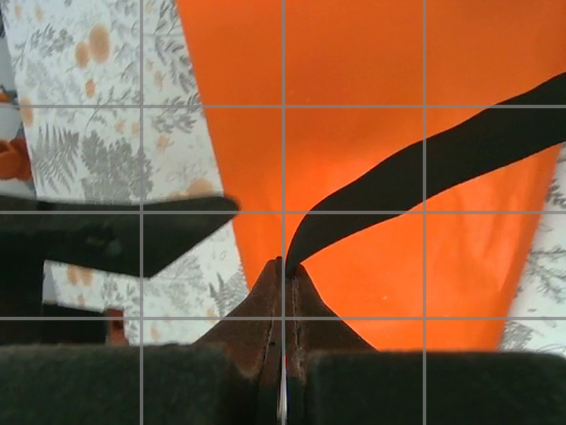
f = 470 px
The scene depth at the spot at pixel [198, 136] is 17 inches.
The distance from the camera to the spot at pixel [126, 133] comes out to 20 inches.
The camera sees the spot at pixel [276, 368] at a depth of 3 inches.
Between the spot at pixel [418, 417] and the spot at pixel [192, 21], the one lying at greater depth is the spot at pixel [192, 21].
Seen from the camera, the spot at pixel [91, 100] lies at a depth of 21 inches.
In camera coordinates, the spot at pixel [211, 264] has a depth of 18 inches.
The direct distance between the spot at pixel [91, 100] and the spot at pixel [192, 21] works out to 10 inches.
